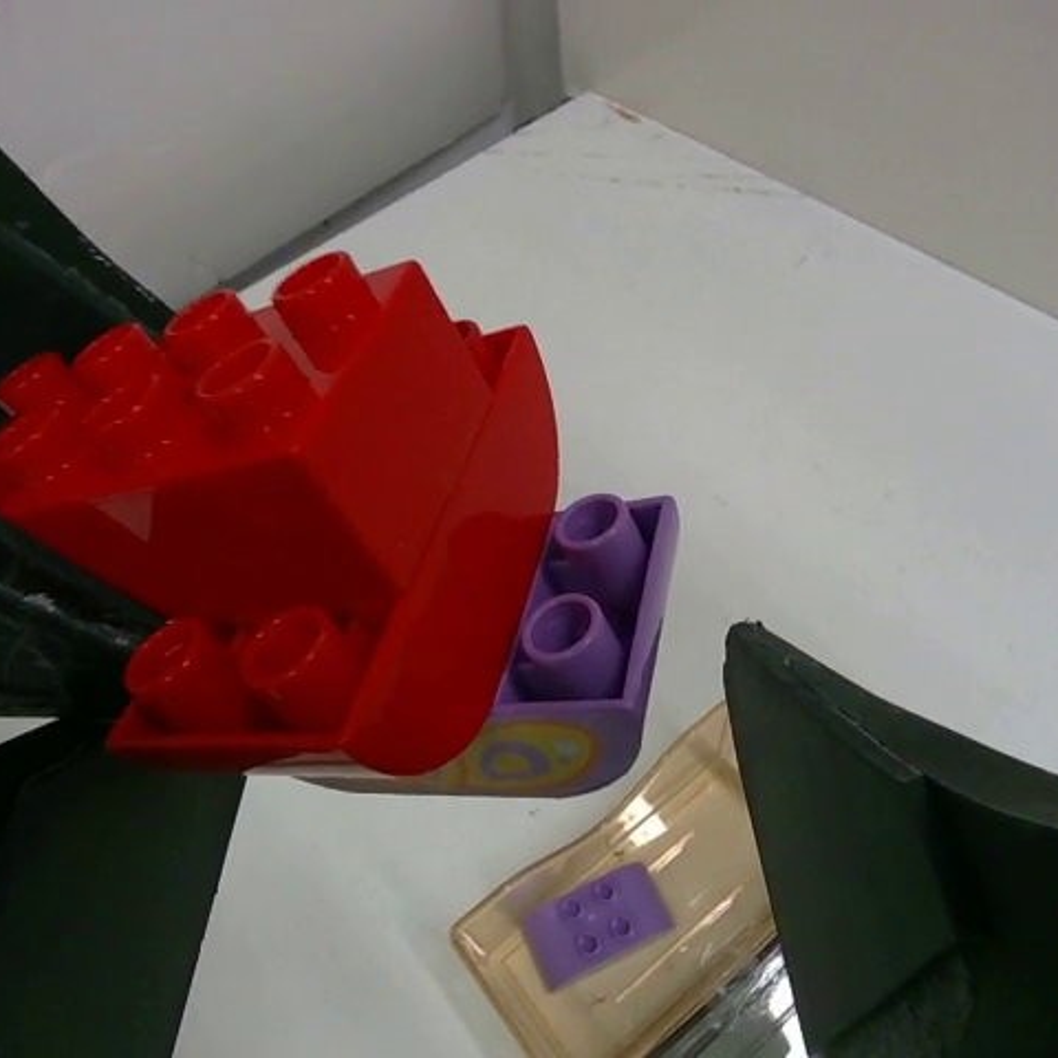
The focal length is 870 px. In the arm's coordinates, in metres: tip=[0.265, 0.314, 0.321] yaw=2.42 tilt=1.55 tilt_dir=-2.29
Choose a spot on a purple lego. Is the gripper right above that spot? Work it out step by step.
Purple lego: pixel (609, 915)
Spot straight below the gripper: (491, 648)
Offset right in the image ≈ 0.021 m
Offset up in the image ≈ 0.029 m (as if seen from straight overhead; perspective puts the point's pixel below the landing spot)
Image right, in the arm's axes = (cos(yaw), sin(yaw)) = (cos(2.42), sin(2.42)) = (-0.751, 0.661)
Image up, in the arm's axes = (-sin(yaw), cos(yaw)) = (-0.661, -0.751)
Move = offset right * image right + offset up * image up = 0.021 * (-0.751, 0.661) + 0.029 * (-0.661, -0.751) = (-0.035, -0.008) m
Target = tip + move = (0.265, 0.314) + (-0.035, -0.008) = (0.230, 0.306) m
Distance to move = sqrt((-0.035)^2 + (-0.008)^2) = 0.036 m
Lined up (within 0.02 m)? 0.036 >= 0.02, so no
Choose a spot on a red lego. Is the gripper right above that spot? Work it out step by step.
Red lego: pixel (314, 474)
Spot straight below the gripper: (491, 648)
Offset right in the image ≈ -0.007 m
Offset up in the image ≈ -0.028 m (as if seen from straight overhead; perspective puts the point's pixel above the landing spot)
Image right, in the arm's axes = (cos(yaw), sin(yaw)) = (cos(2.42), sin(2.42)) = (-0.751, 0.661)
Image up, in the arm's axes = (-sin(yaw), cos(yaw)) = (-0.661, -0.751)
Move = offset right * image right + offset up * image up = -0.007 * (-0.751, 0.661) + (-0.028) * (-0.661, -0.751) = (0.024, 0.016) m
Target = tip + move = (0.265, 0.314) + (0.024, 0.016) = (0.289, 0.330) m
Distance to move = sqrt(0.024^2 + 0.016^2) = 0.029 m
Lined up (within 0.02 m)? 0.029 >= 0.02, so no
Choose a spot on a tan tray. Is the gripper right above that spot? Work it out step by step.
Tan tray: pixel (682, 825)
Spot straight below the gripper: (491, 648)
Offset right in the image ≈ 0.059 m
Offset up in the image ≈ 0.074 m (as if seen from straight overhead; perspective puts the point's pixel below the landing spot)
Image right, in the arm's axes = (cos(yaw), sin(yaw)) = (cos(2.42), sin(2.42)) = (-0.751, 0.661)
Image up, in the arm's axes = (-sin(yaw), cos(yaw)) = (-0.661, -0.751)
Move = offset right * image right + offset up * image up = 0.059 * (-0.751, 0.661) + 0.074 * (-0.661, -0.751) = (-0.093, -0.017) m
Target = tip + move = (0.265, 0.314) + (-0.093, -0.017) = (0.172, 0.297) m
Distance to move = sqrt((-0.093)^2 + (-0.017)^2) = 0.095 m
Lined up (within 0.02 m)? 0.095 >= 0.02, so no
